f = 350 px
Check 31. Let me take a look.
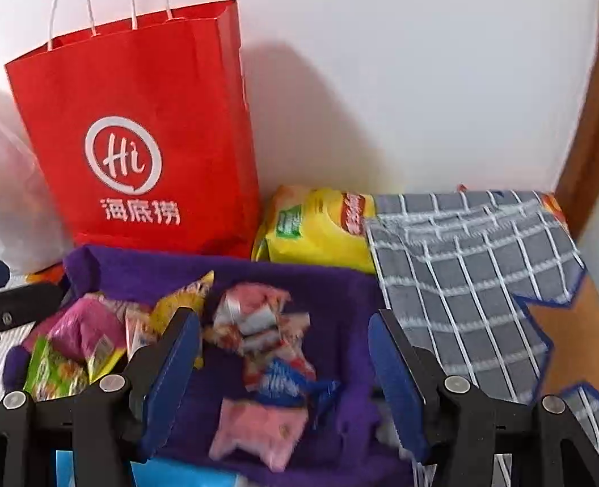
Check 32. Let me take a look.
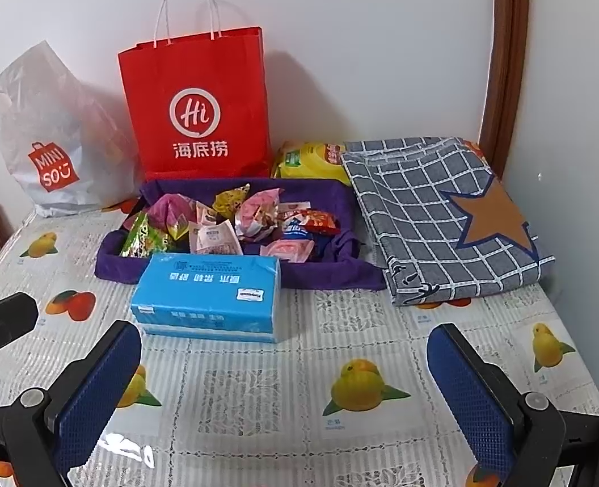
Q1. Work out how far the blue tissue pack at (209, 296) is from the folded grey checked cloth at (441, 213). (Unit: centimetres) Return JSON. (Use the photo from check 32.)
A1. {"value_cm": 36.6}

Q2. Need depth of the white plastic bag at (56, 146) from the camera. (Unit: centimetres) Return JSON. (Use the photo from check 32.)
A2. {"value_cm": 46.2}

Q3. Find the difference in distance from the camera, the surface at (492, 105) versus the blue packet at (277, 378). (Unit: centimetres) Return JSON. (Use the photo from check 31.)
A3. {"value_cm": 10.2}

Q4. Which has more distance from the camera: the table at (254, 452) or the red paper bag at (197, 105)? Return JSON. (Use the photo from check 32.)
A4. {"value": "red paper bag"}

